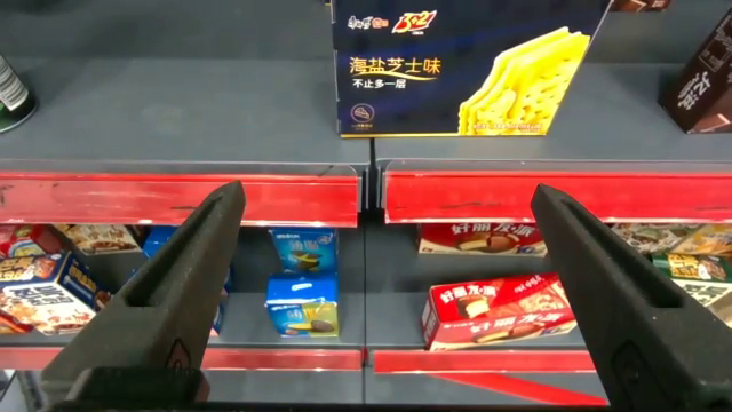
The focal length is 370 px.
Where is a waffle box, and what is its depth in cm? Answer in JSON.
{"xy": [455, 68], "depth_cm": 23.5}
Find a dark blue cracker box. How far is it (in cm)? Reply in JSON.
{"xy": [301, 303], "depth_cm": 50.6}
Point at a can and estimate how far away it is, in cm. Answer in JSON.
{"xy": [18, 104], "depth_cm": 29.7}
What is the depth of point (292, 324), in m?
0.560
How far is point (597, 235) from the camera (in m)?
0.096
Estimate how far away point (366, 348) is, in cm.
60.0
